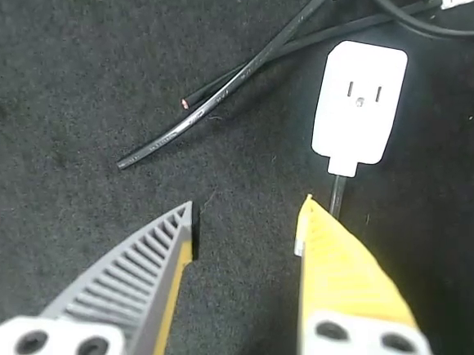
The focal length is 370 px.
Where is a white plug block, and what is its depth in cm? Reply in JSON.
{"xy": [364, 77], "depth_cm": 15.8}
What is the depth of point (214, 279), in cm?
18.6
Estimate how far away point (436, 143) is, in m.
0.175
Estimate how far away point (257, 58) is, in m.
0.176
